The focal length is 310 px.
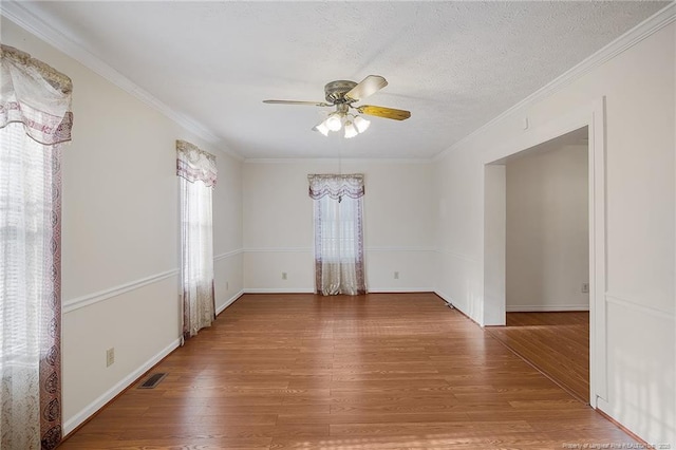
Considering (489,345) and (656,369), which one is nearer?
(656,369)

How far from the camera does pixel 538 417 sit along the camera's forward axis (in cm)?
208

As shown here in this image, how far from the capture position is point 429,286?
5.69m

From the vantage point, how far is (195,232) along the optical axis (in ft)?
11.6

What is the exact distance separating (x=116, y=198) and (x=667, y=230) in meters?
3.52

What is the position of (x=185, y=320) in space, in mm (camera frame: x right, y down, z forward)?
(-1656, 1037, 3348)

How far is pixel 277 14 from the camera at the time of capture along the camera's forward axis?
162cm

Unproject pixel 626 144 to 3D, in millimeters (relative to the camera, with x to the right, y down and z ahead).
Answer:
(1767, -494, 1888)

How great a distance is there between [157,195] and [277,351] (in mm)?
1906

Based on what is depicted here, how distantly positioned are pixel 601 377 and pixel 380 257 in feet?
12.3

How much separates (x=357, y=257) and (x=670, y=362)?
164 inches

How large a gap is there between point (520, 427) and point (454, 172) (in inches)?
135

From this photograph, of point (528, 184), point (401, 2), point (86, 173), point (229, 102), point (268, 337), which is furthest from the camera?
point (528, 184)

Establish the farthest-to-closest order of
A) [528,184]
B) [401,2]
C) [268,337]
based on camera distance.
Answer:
[528,184] > [268,337] > [401,2]

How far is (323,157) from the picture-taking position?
17.8 ft

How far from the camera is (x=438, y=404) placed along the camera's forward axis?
2236 millimetres

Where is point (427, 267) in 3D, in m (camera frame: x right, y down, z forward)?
(1.65, 0.79, 5.70)

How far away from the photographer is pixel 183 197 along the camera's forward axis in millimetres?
3297

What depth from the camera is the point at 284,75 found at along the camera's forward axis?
2.29m

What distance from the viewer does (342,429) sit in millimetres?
1982

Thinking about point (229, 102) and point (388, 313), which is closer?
point (229, 102)

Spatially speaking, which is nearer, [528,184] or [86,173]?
[86,173]

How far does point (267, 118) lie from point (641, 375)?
3.57 meters
